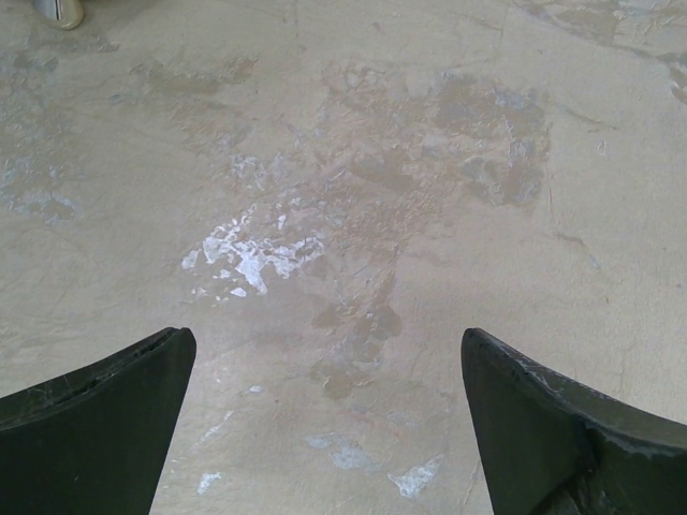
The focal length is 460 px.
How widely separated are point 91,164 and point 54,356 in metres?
0.108

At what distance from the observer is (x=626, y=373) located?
0.847 feet

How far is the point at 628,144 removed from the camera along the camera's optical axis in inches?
11.26

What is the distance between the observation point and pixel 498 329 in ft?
0.851

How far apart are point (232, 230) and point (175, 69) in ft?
0.352

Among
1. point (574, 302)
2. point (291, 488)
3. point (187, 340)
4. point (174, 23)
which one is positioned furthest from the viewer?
point (174, 23)

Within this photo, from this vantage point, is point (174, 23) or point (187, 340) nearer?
point (187, 340)

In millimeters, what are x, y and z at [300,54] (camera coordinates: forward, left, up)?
(286, 27, 126)

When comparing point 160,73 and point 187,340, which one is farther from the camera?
point 160,73

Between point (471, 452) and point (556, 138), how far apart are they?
0.193 m

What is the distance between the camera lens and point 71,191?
0.262m

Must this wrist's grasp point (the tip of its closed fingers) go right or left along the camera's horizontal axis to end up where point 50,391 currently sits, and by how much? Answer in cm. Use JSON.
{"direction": "left", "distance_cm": 5.1}

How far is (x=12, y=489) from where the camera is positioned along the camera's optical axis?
69mm

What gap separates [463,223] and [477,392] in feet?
0.509

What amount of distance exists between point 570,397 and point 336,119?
0.737 feet

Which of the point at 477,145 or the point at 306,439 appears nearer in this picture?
the point at 306,439

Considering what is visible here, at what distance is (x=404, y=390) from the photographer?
0.821 feet

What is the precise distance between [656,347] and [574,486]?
9.26 inches

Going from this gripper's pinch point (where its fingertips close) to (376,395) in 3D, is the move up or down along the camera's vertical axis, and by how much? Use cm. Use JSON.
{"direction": "down", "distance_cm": 4.9}

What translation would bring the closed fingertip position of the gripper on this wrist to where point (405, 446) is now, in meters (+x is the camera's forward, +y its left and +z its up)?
(0.096, -0.039, -0.076)

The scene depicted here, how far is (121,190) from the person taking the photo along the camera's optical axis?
0.865 ft

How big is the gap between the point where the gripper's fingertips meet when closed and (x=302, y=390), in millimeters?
111

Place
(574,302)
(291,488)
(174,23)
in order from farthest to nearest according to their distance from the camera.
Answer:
1. (174,23)
2. (574,302)
3. (291,488)

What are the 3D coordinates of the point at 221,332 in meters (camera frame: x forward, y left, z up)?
(0.251, 0.066, -0.041)

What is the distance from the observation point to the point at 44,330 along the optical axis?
24.6 centimetres

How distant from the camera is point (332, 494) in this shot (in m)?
0.238

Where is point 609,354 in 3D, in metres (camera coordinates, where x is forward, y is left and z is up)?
(0.260, -0.152, -0.056)
